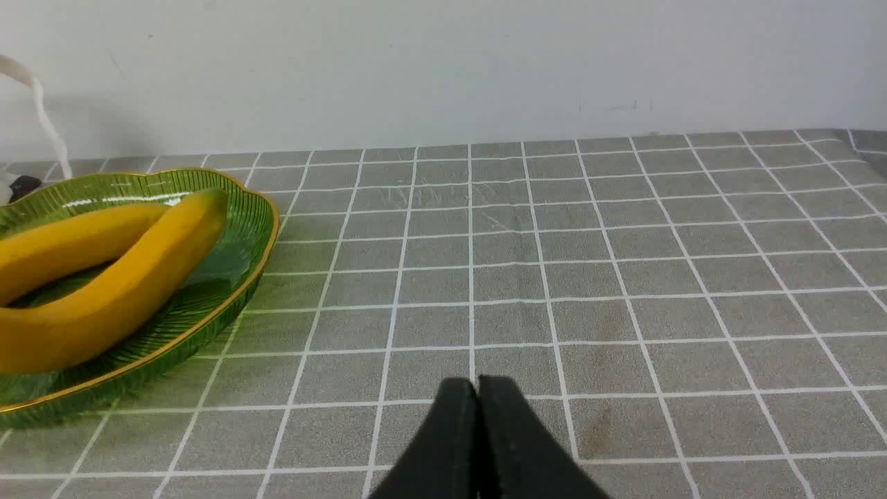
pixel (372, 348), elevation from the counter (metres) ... 0.000
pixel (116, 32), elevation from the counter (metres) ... 0.110
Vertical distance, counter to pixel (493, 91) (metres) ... 0.050
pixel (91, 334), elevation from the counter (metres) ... 0.032
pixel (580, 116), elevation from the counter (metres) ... 0.024
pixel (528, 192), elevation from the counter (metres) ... 0.000
